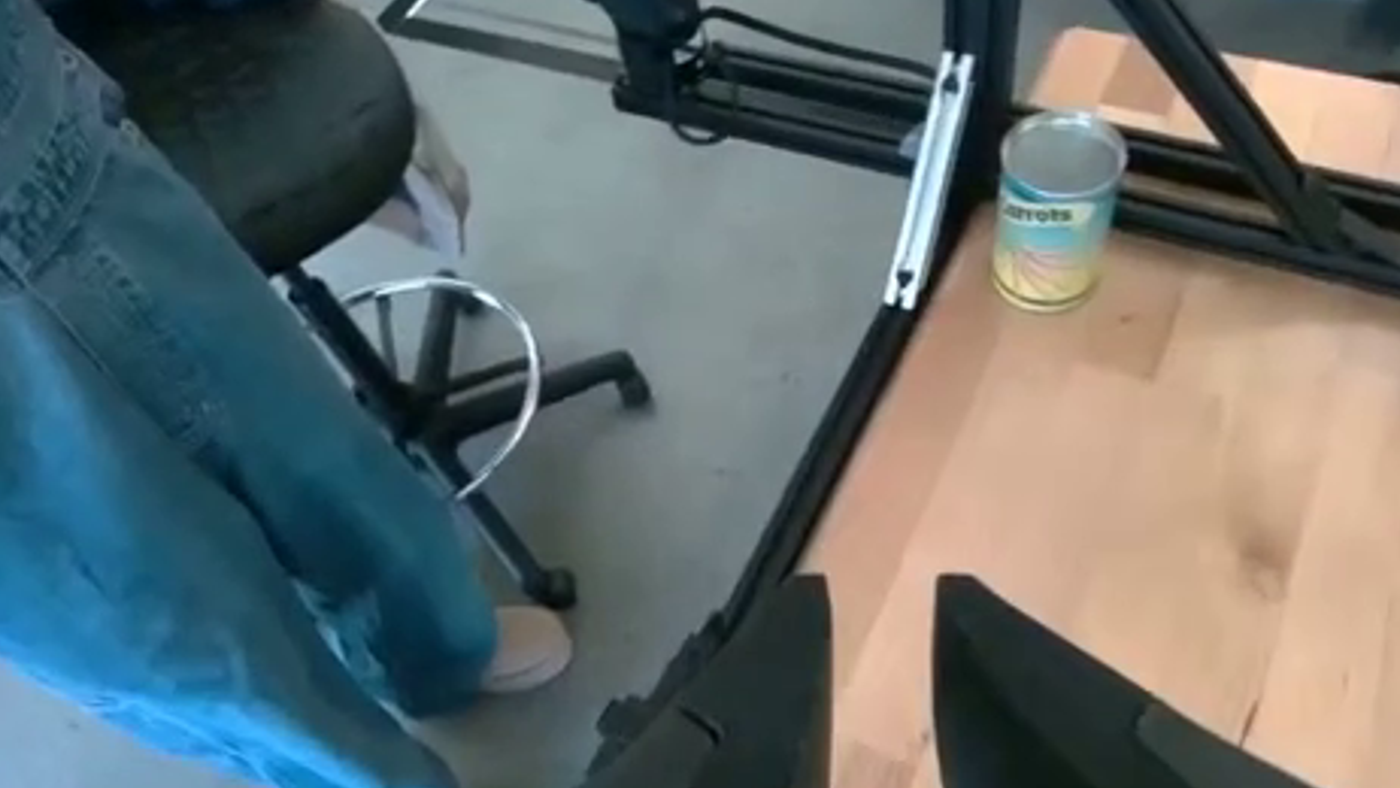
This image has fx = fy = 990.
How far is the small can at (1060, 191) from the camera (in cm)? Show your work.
Real size ≈ 11.7 cm
Opposite edges: (1053, 311), (1066, 112)
Size in pixels = √((1066 − 1053)² + (311 − 112)²) = 199 px
Depth = focal length × real size / size in pixels = 990 × 11.7 / 199 = 58.2 cm
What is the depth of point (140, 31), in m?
1.07
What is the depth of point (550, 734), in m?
1.36
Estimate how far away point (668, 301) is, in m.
1.74
